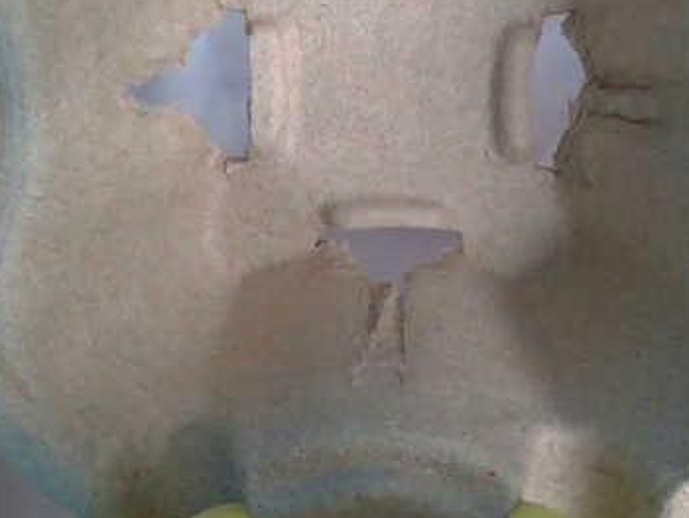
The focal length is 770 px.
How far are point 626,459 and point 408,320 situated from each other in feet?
0.10

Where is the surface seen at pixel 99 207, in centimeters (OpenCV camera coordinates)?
(-2.9, -0.6, 9.3)

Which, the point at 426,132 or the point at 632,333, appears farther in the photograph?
the point at 426,132

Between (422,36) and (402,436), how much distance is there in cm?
5.6

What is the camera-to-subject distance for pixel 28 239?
0.277 ft

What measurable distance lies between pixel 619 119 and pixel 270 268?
51 mm

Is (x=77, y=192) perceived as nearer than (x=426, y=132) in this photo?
Yes

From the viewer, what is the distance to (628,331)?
0.296 ft

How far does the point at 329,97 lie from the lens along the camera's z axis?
11.0cm

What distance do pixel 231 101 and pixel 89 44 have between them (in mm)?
28

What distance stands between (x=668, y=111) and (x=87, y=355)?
0.237ft

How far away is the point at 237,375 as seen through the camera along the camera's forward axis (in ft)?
0.32

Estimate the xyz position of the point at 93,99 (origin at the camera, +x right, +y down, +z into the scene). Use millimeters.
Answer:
(-29, -18, 89)

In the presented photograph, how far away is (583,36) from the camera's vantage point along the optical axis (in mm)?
98

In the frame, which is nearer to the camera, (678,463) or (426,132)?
(678,463)

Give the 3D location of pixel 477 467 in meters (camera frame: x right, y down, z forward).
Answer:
(0.015, 0.023, 0.083)

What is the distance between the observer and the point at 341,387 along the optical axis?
0.297 feet

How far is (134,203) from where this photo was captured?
0.322ft

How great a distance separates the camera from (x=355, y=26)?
107 millimetres

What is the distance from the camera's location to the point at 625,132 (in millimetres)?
91

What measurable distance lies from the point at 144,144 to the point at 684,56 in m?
0.07
